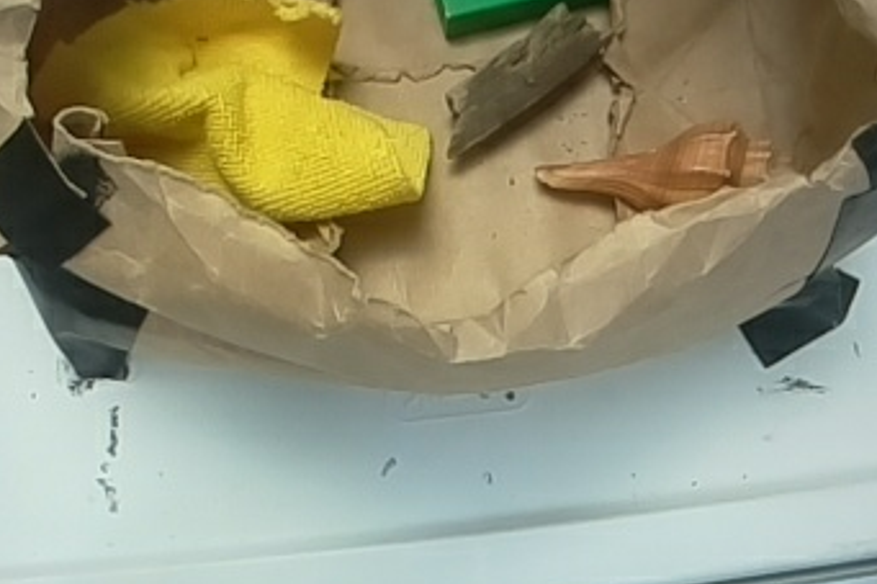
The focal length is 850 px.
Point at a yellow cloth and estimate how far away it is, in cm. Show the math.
Position in the image: (204, 75)
Edges: (100, 20), (425, 169)
Size in the image = sqrt((425 - 100)^2 + (169 - 20)^2) = 358 px
Actual size: about 11.6 cm
Depth = focal length * actual size / size in the image = 850 * 11.6 / 358 = 27.5 cm
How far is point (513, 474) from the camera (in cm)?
28.5
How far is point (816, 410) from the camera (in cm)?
28.6
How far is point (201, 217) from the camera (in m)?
0.175
